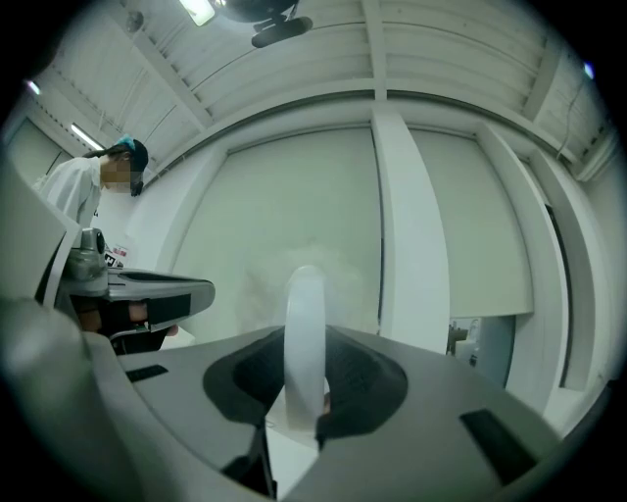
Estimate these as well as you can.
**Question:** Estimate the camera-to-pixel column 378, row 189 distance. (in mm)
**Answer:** 782

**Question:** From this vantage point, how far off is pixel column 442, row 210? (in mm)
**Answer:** 592

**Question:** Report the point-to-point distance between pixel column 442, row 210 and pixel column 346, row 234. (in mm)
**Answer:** 521

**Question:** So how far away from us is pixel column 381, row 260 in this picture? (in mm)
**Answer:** 658

